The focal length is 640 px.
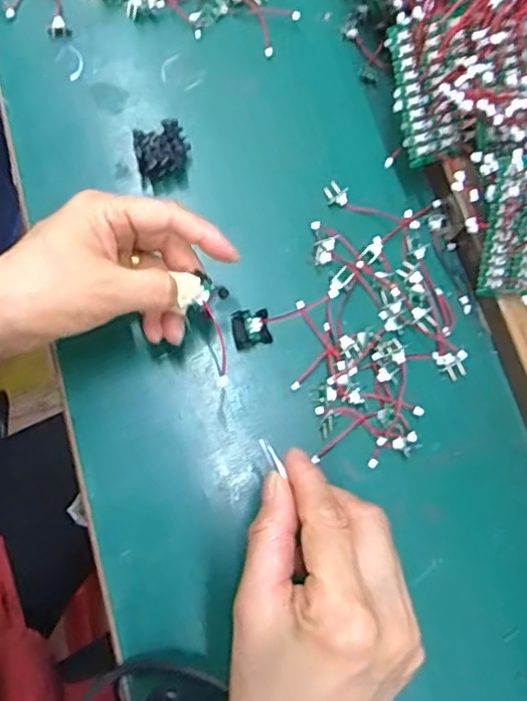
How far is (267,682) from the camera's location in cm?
25.5

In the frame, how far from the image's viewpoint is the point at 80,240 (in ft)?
1.002

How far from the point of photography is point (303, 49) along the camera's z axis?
43.5cm

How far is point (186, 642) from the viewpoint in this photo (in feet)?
1.114

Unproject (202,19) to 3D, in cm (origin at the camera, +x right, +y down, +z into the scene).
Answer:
(-4.3, -23.3, 43.0)

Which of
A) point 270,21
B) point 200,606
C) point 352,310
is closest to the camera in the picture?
point 200,606

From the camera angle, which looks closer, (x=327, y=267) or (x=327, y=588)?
(x=327, y=588)

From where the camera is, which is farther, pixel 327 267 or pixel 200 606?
pixel 327 267

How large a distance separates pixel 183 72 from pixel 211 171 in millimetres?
77

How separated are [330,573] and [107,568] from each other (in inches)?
6.00

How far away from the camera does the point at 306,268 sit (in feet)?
1.299

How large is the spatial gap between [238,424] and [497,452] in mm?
154

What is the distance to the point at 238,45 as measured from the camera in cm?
43.0

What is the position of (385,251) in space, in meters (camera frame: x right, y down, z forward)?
(0.078, -0.064, 0.399)

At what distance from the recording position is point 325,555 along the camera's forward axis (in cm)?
25.5

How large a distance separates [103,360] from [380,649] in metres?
0.219

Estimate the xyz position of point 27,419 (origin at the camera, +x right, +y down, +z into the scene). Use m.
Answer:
(-0.220, 0.062, 0.612)

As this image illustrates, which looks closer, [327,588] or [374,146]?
[327,588]

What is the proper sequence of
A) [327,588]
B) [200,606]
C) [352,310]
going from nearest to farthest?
[327,588]
[200,606]
[352,310]

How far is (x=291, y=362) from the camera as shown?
383 mm

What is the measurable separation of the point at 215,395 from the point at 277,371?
0.039 m

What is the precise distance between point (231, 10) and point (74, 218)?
22.9 cm

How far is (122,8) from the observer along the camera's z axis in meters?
0.427
